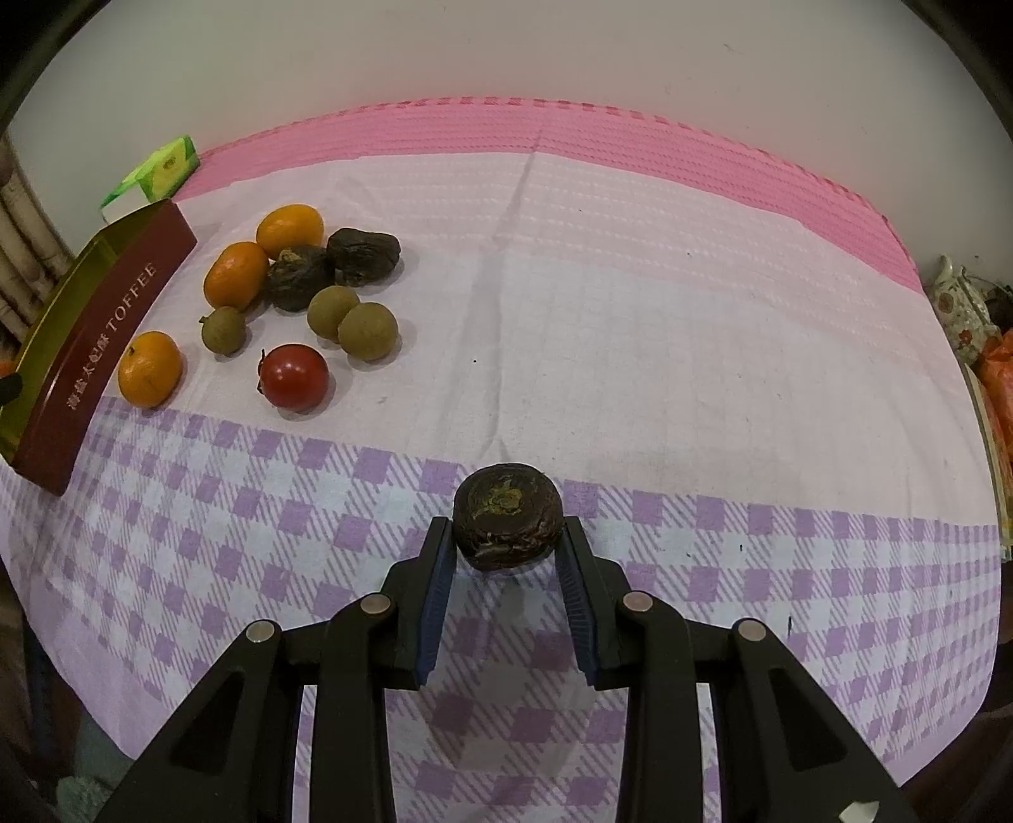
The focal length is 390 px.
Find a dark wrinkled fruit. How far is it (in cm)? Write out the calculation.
Position in the image: (508, 515)
Opposite edges: (453, 525), (562, 505)
Apparent size = sqrt((562 - 453)^2 + (525 - 505)^2) = 111 px
Physical size ≈ 3.2 cm
Depth = focal length * physical size / apparent size = 390 * 3.2 / 111 = 11.2 cm
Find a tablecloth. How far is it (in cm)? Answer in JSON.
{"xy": [634, 355], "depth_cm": 16.1}
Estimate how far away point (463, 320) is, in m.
0.169
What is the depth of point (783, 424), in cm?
14.6
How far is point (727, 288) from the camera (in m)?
0.183
